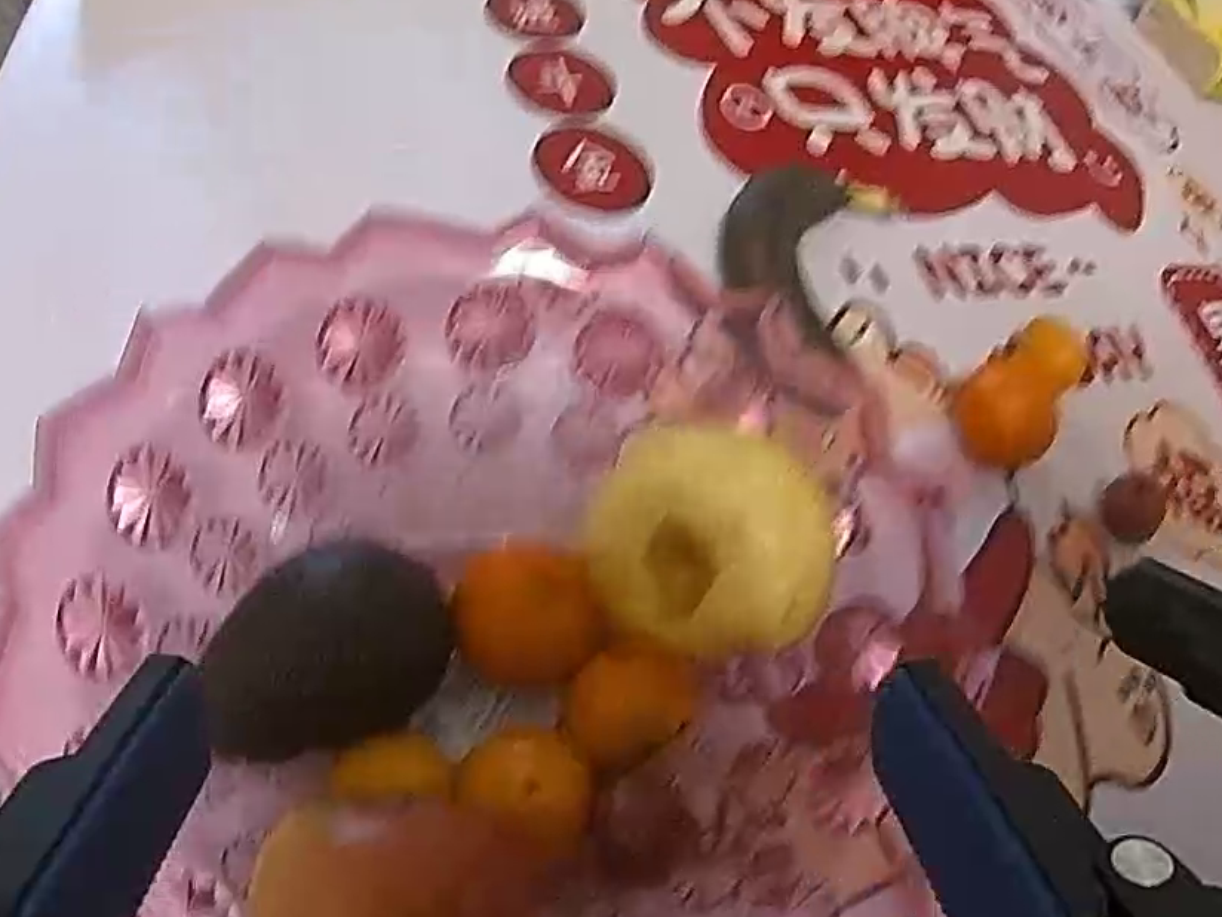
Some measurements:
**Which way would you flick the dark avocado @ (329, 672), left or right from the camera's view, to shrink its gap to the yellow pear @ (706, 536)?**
right

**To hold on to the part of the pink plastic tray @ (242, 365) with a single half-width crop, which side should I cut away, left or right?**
right

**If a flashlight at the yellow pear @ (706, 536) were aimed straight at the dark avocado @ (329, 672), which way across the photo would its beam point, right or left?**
left

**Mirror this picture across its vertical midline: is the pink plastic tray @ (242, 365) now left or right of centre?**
right

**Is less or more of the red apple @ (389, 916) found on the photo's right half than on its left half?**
less

